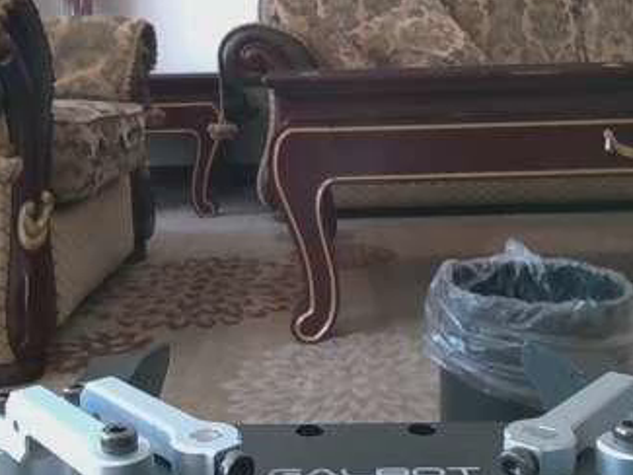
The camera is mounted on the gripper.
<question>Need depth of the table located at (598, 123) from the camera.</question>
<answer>About 5 ft</answer>
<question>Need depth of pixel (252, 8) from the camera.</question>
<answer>About 11 ft</answer>
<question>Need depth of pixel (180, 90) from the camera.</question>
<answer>About 9 ft</answer>
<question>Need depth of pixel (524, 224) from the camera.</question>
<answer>About 8 ft</answer>
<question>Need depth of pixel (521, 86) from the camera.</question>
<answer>About 4 ft</answer>
